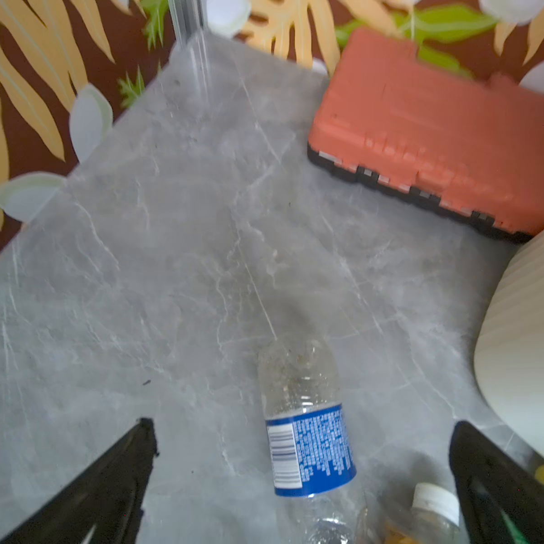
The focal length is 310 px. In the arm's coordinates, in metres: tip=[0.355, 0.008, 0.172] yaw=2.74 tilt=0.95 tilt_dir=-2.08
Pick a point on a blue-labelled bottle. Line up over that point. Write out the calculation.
Blue-labelled bottle: at (308, 452)
Where the gripper would land: (271, 441)
Offset right in the image ≈ 0.022 m
Offset up in the image ≈ -0.006 m
Image right, in the arm's axes = (cos(yaw), sin(yaw)) = (cos(2.74), sin(2.74)) = (-0.920, 0.391)
Image up, in the arm's axes = (-sin(yaw), cos(yaw)) = (-0.391, -0.920)
Move = offset right · image right + offset up · image up = 0.022 · (-0.920, 0.391) + (-0.006) · (-0.391, -0.920) = (-0.018, 0.014) m
Goal = tip + move = (0.355, 0.008) + (-0.018, 0.014) = (0.337, 0.022) m
Distance to move = √((-0.018)² + 0.014²) = 0.023 m
Already lined up (within 0.02 m)? 0.023 ≥ 0.02, so no
